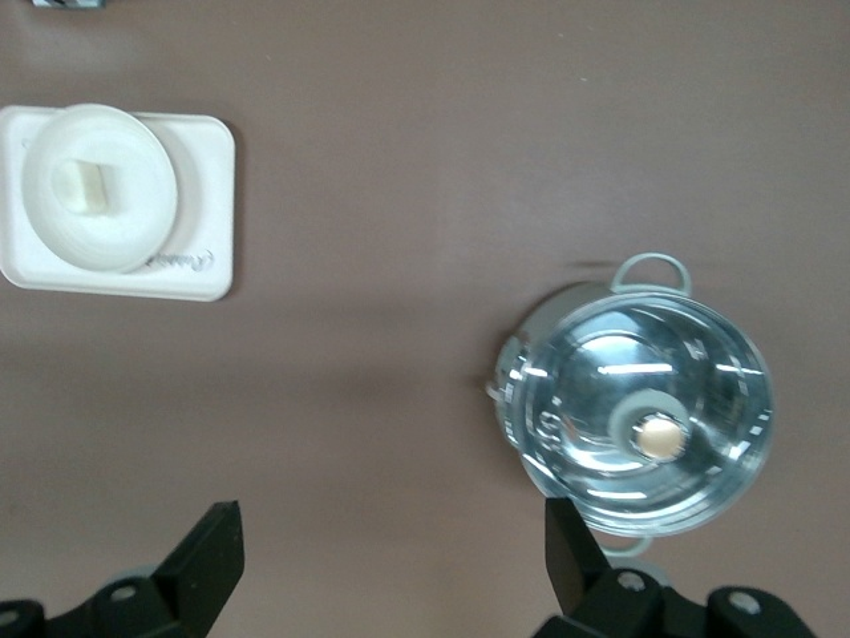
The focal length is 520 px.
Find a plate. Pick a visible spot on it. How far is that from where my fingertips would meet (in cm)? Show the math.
Where the fingertips would meet: pixel (394, 508), depth ~ 16.4 cm
Plate: pixel (110, 238), depth ~ 64.4 cm
Forward = object depth - fingertip depth = 64.4 - 16.4 = 48.0 cm
Right of the fingertips ~ -39.0 cm
Down from the fingertips ~ -16.4 cm
Distance = sqrt(forward**2 + right**2 + down**2) = sqrt(48.0**2 + (-39.0)**2 + (-16.4)**2) = 64.0 cm
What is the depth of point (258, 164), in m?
0.619
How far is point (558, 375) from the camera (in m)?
0.539
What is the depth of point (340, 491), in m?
0.665
